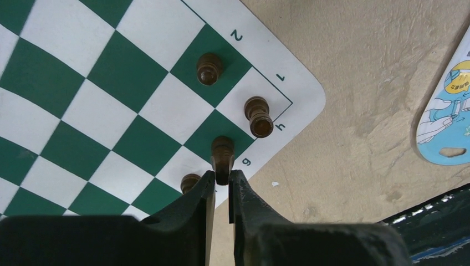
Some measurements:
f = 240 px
1. from the fingertips, is the board @ <113, 120> under 4 cm away
nope
